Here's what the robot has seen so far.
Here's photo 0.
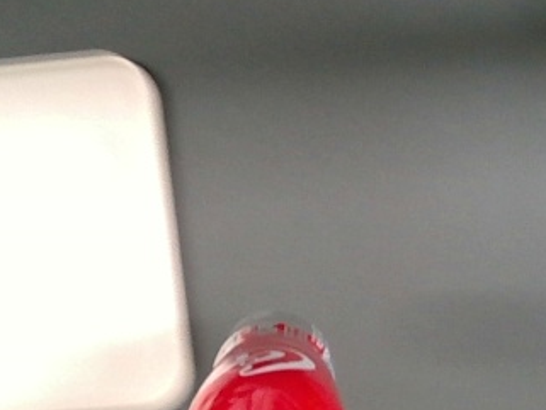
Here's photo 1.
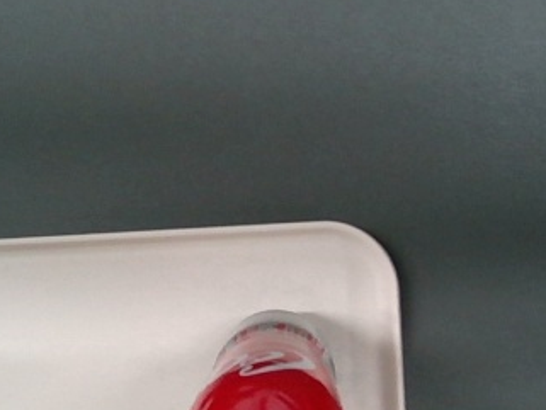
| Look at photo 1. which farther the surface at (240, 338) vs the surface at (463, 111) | The surface at (463, 111) |
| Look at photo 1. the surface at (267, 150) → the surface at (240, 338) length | 0.122m |
